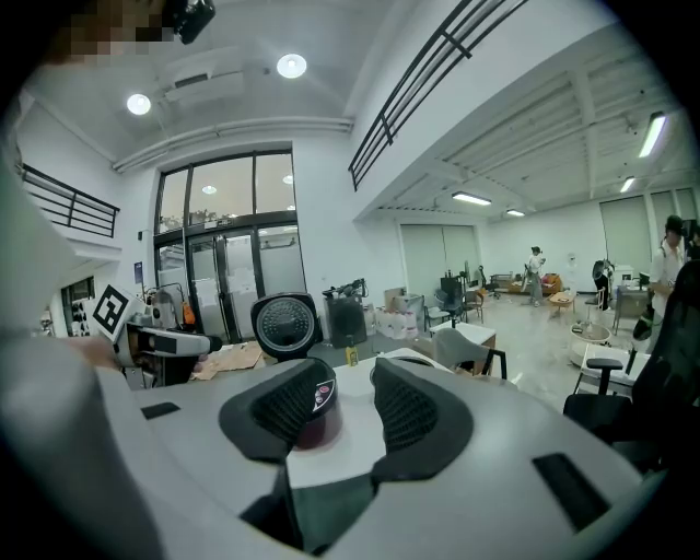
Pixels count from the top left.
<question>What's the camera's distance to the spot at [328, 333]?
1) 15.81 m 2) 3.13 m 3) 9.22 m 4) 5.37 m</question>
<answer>2</answer>
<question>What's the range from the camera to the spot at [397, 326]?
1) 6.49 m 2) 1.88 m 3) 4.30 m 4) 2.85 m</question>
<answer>4</answer>
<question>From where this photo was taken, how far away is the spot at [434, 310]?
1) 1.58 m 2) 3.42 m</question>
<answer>2</answer>
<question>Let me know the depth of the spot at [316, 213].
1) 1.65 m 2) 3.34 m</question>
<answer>2</answer>
